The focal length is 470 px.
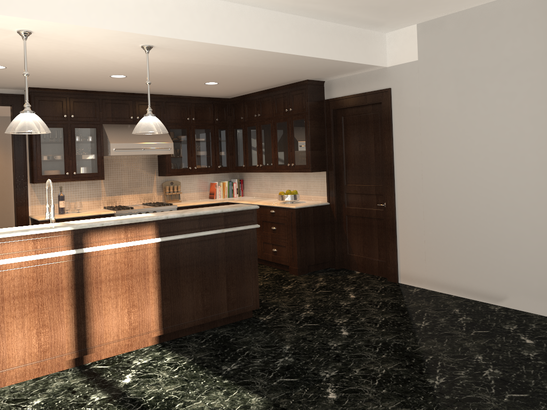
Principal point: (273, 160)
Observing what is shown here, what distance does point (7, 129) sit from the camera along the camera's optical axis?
11.5ft

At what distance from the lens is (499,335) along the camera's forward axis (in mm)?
3909

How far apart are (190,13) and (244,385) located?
300cm

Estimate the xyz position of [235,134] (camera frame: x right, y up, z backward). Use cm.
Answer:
(-64, 44, -786)

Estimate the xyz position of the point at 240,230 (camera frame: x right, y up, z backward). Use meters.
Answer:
(-0.31, -0.66, -4.45)

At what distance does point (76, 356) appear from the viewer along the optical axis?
11.6ft

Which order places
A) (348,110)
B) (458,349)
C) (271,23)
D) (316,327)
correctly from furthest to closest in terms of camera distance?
(348,110) > (271,23) > (316,327) > (458,349)

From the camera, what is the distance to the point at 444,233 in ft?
16.8

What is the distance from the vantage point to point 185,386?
127 inches

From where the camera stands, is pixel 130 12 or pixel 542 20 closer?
pixel 130 12

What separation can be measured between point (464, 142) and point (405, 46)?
134cm

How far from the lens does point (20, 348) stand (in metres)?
3.33

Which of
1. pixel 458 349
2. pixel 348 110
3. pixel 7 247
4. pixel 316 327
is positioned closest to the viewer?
pixel 7 247

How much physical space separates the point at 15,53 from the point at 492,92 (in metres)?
4.54

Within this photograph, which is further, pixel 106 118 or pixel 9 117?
pixel 9 117

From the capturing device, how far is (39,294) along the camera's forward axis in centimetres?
341

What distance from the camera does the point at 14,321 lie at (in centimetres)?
331

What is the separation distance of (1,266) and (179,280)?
1376 mm

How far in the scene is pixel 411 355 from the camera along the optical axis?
359 centimetres

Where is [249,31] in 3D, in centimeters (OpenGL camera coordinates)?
(-23, 122, -447)

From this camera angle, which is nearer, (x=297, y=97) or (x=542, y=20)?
(x=542, y=20)

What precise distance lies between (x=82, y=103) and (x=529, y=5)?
18.0 ft

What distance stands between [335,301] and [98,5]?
143 inches
